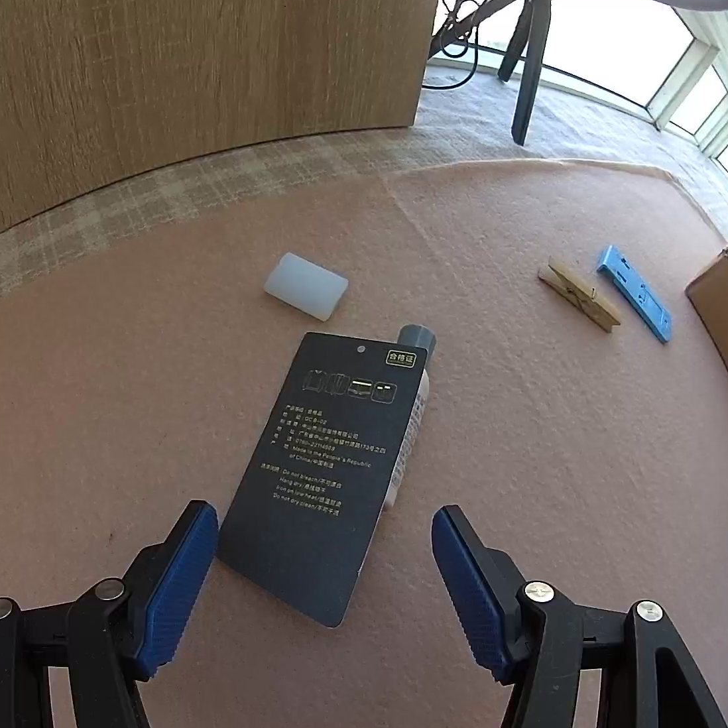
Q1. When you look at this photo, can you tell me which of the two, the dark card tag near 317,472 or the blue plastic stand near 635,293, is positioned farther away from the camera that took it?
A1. My answer is the blue plastic stand.

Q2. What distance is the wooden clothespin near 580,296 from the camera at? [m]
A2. Close to 0.195 meters.

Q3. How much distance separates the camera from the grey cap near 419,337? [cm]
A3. About 15.4 centimeters from the camera.

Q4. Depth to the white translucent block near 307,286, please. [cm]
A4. 15.6 centimeters from the camera.

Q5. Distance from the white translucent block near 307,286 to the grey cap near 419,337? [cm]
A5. Estimated: 4.8 centimeters.

